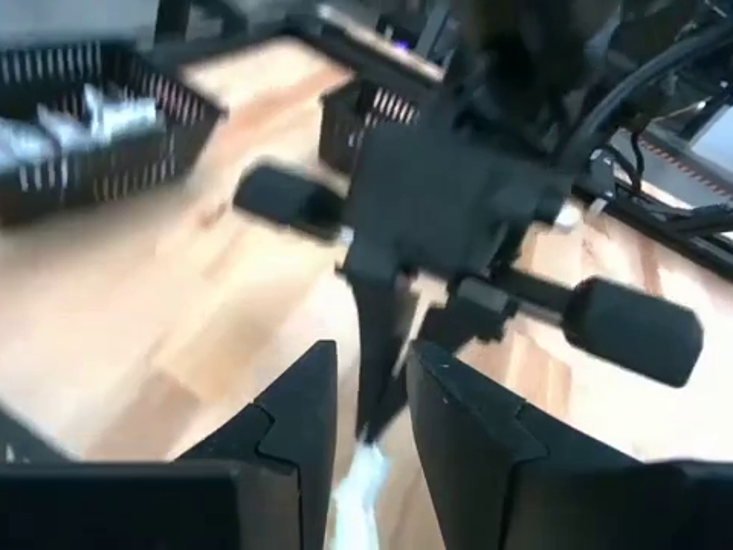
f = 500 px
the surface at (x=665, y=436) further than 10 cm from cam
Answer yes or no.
yes
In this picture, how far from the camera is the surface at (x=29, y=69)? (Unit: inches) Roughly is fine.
Around 11 in.
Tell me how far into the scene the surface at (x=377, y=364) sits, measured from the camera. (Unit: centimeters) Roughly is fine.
About 21 cm from the camera.
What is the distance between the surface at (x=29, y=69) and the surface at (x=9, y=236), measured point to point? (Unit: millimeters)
approx 121 mm
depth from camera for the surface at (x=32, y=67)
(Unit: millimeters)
Depth: 293 mm.
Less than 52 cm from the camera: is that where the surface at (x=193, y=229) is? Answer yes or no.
yes
